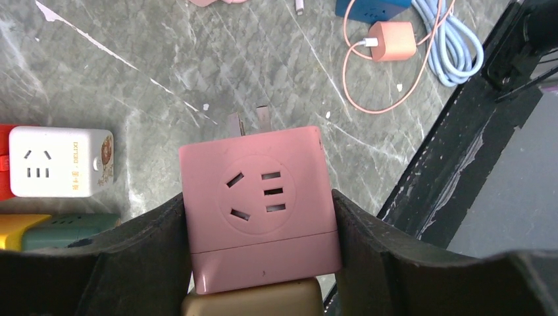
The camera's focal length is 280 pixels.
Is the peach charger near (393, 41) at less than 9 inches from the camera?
no
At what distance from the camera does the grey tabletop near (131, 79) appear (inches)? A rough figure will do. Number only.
11
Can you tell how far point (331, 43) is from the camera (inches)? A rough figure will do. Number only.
13
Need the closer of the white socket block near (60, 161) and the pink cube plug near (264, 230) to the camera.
pink cube plug
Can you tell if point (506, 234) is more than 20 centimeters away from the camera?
yes
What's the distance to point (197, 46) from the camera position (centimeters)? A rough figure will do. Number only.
30
